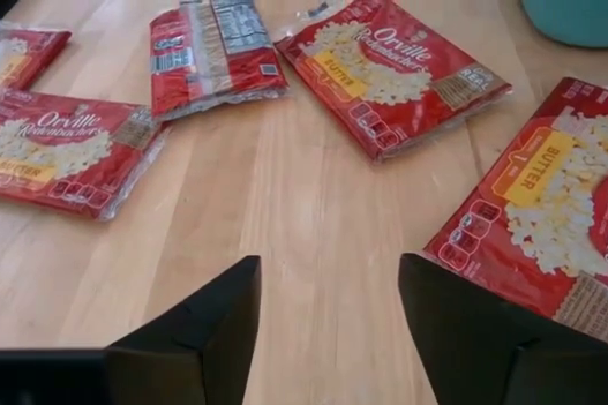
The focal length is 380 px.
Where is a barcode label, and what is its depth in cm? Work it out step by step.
Position in the image: (177, 59)
Opposite edges: (151, 66), (192, 56)
Span in pixels = √((192 - 151)² + (66 - 56)²) = 42 px
Real span ≈ 3.4 cm
Distance = focal length · real span / span in pixels = 380 · 3.4 / 42 = 30.8 cm
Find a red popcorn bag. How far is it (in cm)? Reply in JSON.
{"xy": [398, 82], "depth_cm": 25.3}
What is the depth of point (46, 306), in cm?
21.2
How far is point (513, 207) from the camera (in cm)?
19.0
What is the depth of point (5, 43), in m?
0.367
